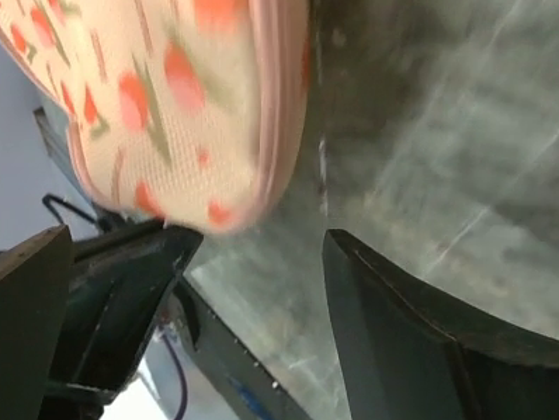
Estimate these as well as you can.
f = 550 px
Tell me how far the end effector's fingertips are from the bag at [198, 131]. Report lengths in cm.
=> Estimated at 3.5 cm.
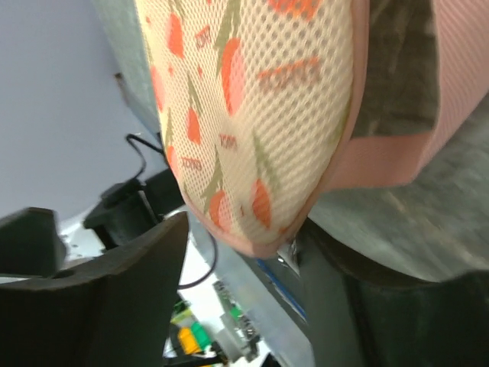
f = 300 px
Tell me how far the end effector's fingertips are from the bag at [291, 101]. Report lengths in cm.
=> Estimated at 7.2 cm.
